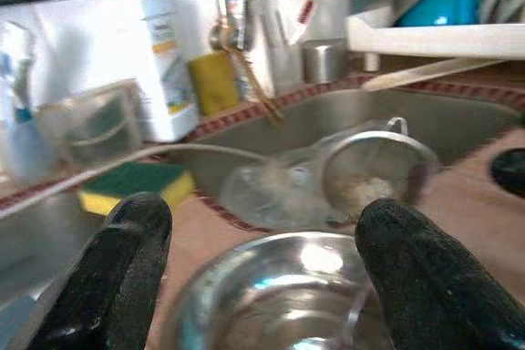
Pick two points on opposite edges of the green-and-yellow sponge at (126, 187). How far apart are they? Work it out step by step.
Real size ~ 11.5 cm
Endpoints: (78, 193), (192, 179)
Apparent size = sqrt((192 - 78)**2 + (193 - 179)**2) = 115 px
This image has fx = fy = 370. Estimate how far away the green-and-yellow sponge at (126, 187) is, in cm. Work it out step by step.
Depth = focal length * real size / apparent size = 370 * 11.5 / 115 = 37.0 cm
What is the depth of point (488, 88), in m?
0.49
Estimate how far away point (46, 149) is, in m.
0.47
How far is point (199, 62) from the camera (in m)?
0.57
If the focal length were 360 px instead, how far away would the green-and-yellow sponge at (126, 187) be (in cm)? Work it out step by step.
Depth = focal length * real size / apparent size = 360 * 11.5 / 115 = 36.0 cm
